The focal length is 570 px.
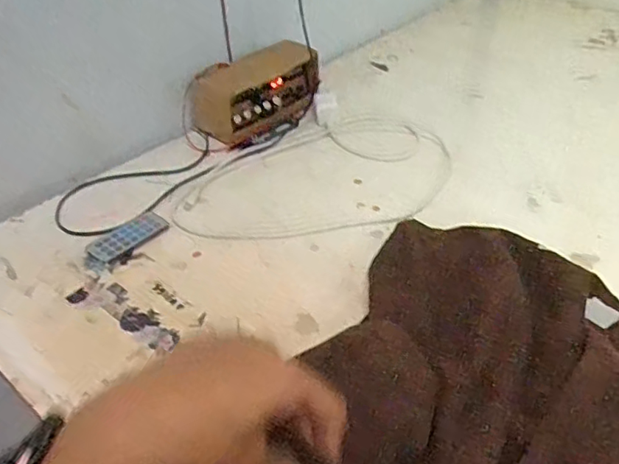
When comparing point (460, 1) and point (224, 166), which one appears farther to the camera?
point (460, 1)

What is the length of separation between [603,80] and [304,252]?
0.605 metres

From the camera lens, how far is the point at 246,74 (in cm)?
76.4

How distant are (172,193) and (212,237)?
99 mm

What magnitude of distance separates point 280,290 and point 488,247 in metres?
0.205

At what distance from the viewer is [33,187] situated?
0.681 metres

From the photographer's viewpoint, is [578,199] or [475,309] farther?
[578,199]

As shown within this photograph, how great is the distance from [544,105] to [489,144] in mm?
147

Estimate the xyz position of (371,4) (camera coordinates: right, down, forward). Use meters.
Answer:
(0.110, -0.404, 1.012)

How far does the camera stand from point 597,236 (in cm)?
60.1

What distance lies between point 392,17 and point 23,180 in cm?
71.7

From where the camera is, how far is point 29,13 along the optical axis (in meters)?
0.558

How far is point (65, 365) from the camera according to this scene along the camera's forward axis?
1.636ft

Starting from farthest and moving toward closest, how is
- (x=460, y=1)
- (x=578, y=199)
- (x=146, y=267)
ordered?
(x=460, y=1), (x=578, y=199), (x=146, y=267)

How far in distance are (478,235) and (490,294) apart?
3.64 inches

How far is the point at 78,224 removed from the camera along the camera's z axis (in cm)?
63.5

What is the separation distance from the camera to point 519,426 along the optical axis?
0.393m

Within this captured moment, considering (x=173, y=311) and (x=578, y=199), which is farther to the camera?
(x=578, y=199)

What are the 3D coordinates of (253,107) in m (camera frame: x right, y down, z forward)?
(-0.075, -0.166, 0.768)

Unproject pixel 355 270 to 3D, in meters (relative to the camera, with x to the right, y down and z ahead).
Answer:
(0.047, 0.039, 0.574)

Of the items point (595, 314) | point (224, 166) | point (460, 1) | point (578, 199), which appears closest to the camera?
point (595, 314)

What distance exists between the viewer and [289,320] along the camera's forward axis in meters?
0.529

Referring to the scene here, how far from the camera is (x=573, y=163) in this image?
70.0 centimetres
